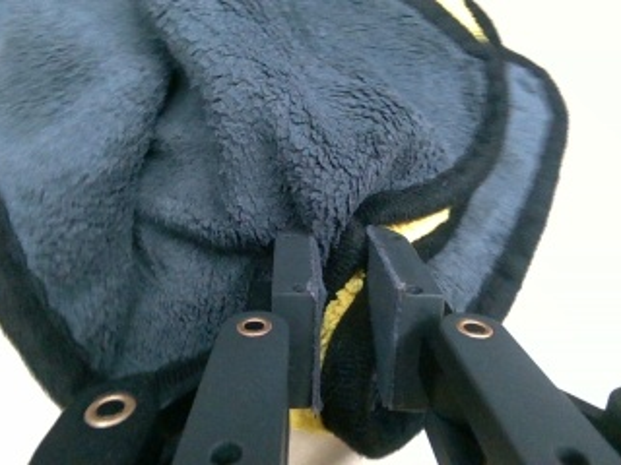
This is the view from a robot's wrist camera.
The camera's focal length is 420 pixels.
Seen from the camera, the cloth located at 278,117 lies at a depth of 108 mm.
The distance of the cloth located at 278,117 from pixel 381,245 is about 43 mm.
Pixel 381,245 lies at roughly 94 mm from the camera.
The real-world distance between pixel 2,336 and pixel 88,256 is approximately 26 mm.
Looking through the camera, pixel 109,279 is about 95 mm away.
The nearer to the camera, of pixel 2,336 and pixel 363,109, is pixel 2,336.
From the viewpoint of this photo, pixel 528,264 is 117 mm away.
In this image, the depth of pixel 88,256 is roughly 94 mm.
